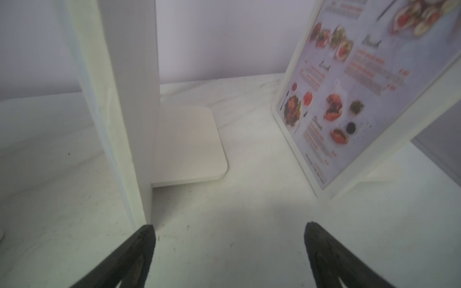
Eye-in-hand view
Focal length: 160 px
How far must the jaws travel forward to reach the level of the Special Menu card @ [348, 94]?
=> ~9.1 cm.
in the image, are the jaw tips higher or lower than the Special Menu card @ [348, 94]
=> Lower.
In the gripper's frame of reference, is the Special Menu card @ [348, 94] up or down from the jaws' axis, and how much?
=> 5.6 cm up.
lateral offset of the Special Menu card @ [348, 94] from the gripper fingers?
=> 11.2 cm right.
